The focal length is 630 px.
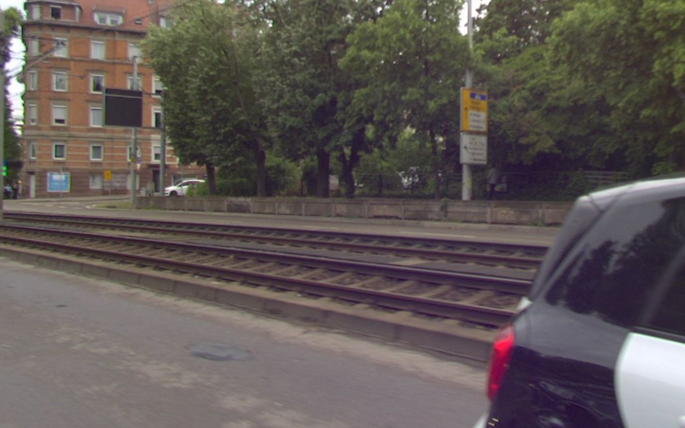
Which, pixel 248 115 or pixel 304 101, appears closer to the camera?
pixel 304 101

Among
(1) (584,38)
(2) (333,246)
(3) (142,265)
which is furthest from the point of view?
(1) (584,38)

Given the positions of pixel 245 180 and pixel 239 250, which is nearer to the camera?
pixel 239 250

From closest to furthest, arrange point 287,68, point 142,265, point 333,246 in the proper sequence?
point 142,265
point 333,246
point 287,68

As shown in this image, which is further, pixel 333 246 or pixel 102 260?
pixel 333 246

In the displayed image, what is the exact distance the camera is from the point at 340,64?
2977 centimetres

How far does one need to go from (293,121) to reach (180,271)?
19181 millimetres

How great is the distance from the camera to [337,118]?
3039 centimetres

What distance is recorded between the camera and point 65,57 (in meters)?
66.3

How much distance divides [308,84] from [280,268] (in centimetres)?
1925

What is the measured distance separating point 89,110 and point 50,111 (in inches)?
136

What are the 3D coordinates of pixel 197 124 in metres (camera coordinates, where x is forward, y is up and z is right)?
(41.11, 5.54, -9.05)

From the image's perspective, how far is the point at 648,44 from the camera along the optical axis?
22.0 metres

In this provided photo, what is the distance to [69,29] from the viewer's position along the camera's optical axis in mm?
66330

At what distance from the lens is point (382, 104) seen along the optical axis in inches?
1008

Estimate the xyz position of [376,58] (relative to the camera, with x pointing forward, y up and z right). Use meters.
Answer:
(24.73, 6.00, 1.37)

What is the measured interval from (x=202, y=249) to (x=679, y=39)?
13900 millimetres

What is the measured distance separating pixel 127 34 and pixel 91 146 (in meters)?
11.7

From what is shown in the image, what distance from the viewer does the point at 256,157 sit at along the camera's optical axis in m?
38.2

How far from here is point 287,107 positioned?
29942 mm

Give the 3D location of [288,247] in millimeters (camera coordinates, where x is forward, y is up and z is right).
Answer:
(12915, -636, -1043)

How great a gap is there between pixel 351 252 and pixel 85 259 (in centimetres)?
438

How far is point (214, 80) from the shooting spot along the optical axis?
3666cm
